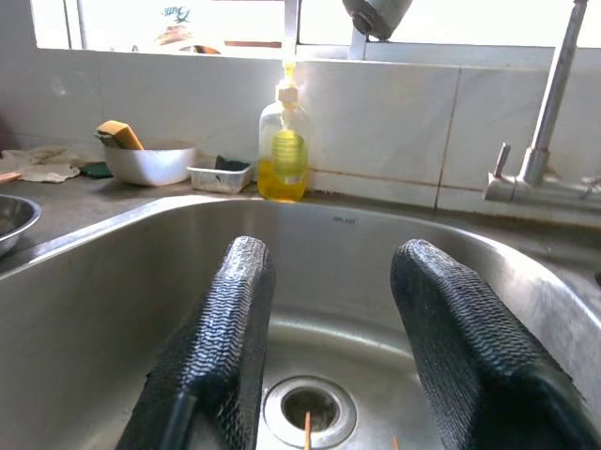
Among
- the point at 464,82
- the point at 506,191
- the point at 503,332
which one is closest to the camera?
the point at 503,332

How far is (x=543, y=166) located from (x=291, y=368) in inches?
14.46

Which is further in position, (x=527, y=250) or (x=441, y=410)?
(x=527, y=250)

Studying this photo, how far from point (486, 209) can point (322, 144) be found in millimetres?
237

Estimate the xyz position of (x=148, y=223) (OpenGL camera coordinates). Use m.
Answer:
(-0.166, -0.003, -0.415)

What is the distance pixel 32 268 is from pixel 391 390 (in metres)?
0.39

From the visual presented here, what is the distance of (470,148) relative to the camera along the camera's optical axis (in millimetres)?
485

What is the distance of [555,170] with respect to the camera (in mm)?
465

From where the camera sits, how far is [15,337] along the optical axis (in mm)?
280

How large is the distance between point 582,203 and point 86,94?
2.355 ft

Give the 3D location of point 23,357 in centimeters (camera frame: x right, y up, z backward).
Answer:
(-21.0, -10.4, -28.6)

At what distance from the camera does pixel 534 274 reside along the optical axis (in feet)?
1.19

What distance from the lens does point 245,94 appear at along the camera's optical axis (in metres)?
0.54

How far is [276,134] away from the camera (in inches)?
18.98

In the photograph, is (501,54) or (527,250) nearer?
(527,250)

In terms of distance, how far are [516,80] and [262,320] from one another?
0.49m

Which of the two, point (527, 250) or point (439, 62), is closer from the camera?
point (527, 250)

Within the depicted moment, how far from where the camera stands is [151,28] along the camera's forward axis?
0.79 meters

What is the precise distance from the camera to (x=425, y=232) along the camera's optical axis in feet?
1.53

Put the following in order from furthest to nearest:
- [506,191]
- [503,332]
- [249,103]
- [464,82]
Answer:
1. [249,103]
2. [464,82]
3. [506,191]
4. [503,332]

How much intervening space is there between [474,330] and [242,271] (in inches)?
1.70

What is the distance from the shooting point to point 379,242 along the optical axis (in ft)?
1.60

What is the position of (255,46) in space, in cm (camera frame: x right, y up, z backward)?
(-8.0, 30.7, -66.7)
